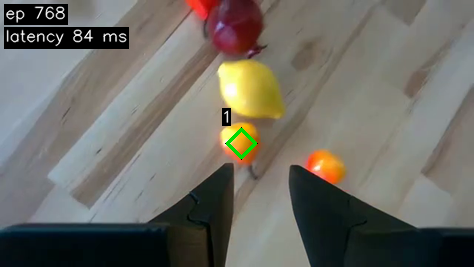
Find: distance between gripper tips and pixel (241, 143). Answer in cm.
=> 7.9 centimetres
